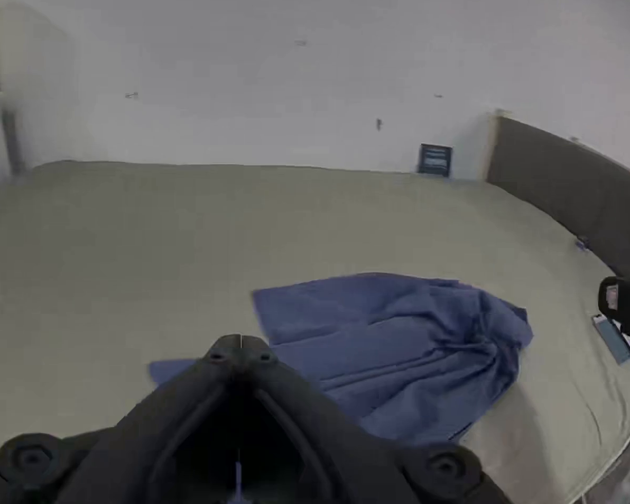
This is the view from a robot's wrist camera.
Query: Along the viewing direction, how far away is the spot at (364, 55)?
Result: 97.1 centimeters
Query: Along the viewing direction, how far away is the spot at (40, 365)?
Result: 25.9 centimeters
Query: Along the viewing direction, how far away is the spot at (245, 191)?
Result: 82.5 centimeters
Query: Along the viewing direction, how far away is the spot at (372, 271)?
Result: 57.0 centimeters
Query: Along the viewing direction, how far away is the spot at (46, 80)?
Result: 71.1 centimeters
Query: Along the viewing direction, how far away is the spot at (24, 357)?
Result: 25.5 centimeters
